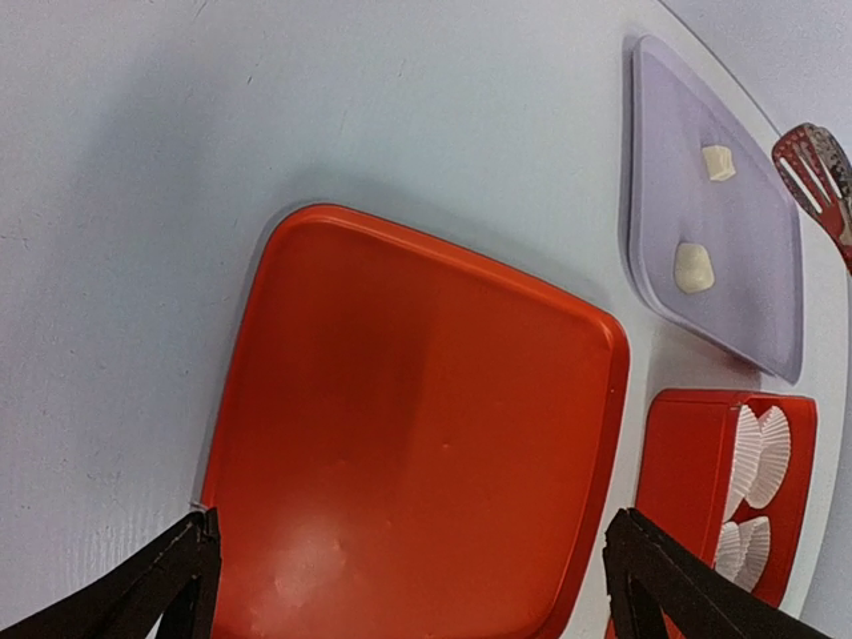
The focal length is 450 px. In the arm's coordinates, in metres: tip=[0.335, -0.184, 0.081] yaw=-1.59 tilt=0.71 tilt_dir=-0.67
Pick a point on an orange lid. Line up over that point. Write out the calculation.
Orange lid: pixel (406, 482)
Going straight down, the gripper lands at: (321, 474)
Offset right in the image ≈ 0.035 m
Offset up in the image ≈ -0.006 m
Image right, in the arm's axes = (cos(yaw), sin(yaw)) = (cos(-1.59), sin(-1.59)) = (-0.019, -1.000)
Image up, in the arm's axes = (-sin(yaw), cos(yaw)) = (1.000, -0.019)
Move = offset right * image right + offset up * image up = 0.035 * (-0.019, -1.000) + (-0.006) * (1.000, -0.019) = (-0.007, -0.035) m
New position = tip + move = (0.335, -0.184) + (-0.007, -0.035) = (0.328, -0.219) m
Distance to move = sqrt((-0.007)^2 + (-0.035)^2) = 0.036 m
Lined up to begin with (within 0.02 m)? 0.036 >= 0.02, so no
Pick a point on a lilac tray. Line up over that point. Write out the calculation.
Lilac tray: pixel (743, 218)
Going straight down, the gripper lands at: (321, 474)
Offset right in the image ≈ 0.351 m
Offset up in the image ≈ 0.156 m
Image right, in the arm's axes = (cos(yaw), sin(yaw)) = (cos(-1.59), sin(-1.59)) = (-0.019, -1.000)
Image up, in the arm's axes = (-sin(yaw), cos(yaw)) = (1.000, -0.019)
Move = offset right * image right + offset up * image up = 0.351 * (-0.019, -1.000) + 0.156 * (1.000, -0.019) = (0.149, -0.354) m
New position = tip + move = (0.335, -0.184) + (0.149, -0.354) = (0.484, -0.538) m
Distance to move = sqrt(0.149^2 + (-0.354)^2) = 0.384 m
Lined up to begin with (within 0.02 m)? 0.384 >= 0.02, so no
